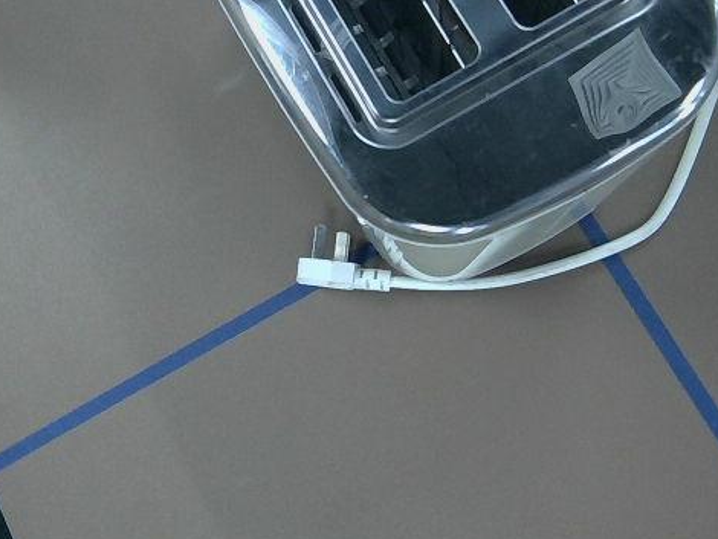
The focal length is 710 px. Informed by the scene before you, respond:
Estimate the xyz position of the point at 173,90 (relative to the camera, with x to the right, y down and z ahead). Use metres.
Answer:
(-0.123, -0.118, 0.463)

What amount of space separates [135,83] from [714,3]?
353mm

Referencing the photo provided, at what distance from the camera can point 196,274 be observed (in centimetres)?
44.8

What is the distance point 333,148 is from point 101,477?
0.295 m

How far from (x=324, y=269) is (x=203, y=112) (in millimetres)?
140

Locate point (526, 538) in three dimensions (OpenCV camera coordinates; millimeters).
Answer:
(94, 152, 407)

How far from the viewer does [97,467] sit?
0.442 m

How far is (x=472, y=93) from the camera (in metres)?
0.250

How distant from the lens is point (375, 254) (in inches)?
17.02

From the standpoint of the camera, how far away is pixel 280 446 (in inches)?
16.93

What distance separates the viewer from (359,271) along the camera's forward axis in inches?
16.28

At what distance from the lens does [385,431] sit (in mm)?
423

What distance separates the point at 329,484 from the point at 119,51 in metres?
0.314

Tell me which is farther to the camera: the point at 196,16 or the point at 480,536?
the point at 196,16

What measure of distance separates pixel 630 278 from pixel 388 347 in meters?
0.146

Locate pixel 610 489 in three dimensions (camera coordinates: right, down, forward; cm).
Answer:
(14.1, 12.3, 40.5)

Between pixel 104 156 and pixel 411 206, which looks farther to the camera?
pixel 104 156

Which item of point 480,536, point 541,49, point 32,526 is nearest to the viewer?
point 541,49

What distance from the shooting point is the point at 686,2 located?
9.64 inches

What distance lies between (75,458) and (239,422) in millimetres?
108

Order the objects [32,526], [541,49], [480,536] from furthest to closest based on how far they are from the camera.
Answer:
[32,526] > [480,536] > [541,49]

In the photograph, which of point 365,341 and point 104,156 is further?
point 104,156

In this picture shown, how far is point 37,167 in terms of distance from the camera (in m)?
0.469
